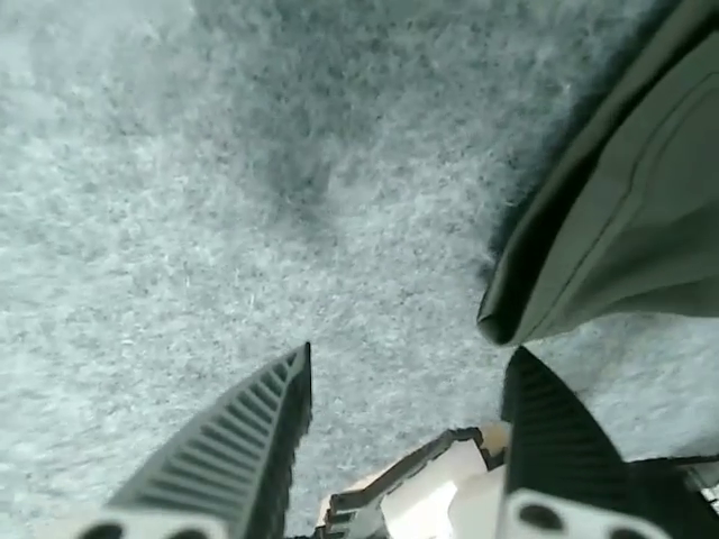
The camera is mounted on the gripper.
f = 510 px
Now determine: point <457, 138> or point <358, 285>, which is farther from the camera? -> point <358, 285>
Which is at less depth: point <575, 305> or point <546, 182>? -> point <546, 182>
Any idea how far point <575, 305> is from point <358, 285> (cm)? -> 8.7
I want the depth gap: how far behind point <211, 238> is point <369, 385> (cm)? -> 7.1
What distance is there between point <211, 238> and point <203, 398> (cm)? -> 7.9
